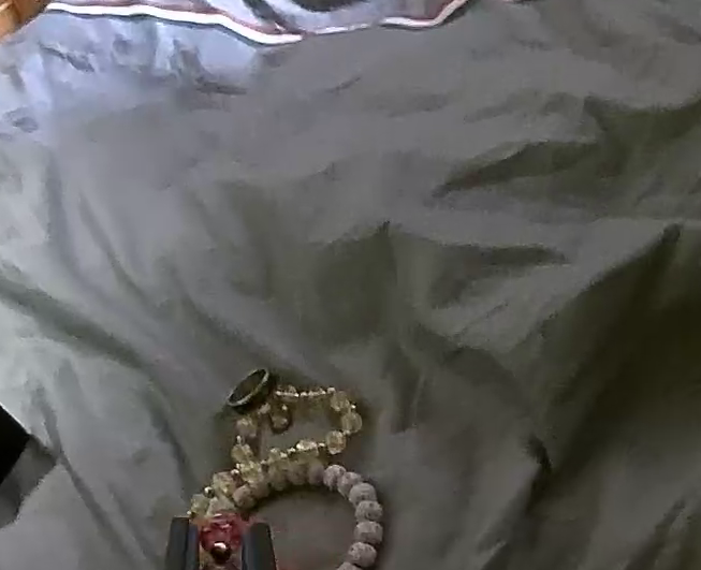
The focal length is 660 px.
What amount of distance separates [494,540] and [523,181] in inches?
5.72

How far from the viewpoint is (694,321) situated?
7.41 inches

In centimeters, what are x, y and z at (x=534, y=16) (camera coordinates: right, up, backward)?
(11.2, 15.9, -36.0)

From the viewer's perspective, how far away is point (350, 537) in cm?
19.6

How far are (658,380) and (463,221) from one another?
9.6 cm

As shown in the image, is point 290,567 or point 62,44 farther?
point 62,44

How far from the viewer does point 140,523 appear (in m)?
0.219

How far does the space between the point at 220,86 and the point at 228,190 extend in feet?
0.501

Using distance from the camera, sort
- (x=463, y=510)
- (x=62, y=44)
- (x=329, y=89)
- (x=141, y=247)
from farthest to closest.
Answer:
(x=62, y=44), (x=329, y=89), (x=141, y=247), (x=463, y=510)

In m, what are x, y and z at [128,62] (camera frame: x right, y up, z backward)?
(-0.159, 0.172, -0.463)

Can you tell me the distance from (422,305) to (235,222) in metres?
0.115

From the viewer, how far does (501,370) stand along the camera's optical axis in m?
0.204

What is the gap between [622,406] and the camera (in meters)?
0.189

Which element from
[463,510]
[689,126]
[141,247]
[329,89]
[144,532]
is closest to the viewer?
[463,510]

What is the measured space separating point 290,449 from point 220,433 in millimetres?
33

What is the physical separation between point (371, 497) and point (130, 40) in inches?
16.23

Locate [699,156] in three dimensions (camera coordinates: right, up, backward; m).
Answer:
(0.139, 0.054, -0.234)

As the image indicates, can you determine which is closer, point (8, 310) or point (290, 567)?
point (290, 567)

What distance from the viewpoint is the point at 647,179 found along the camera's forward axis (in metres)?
0.243

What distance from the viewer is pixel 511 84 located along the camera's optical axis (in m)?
0.314

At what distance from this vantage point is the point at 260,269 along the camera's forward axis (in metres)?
0.287

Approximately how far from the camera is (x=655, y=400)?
18.6 cm
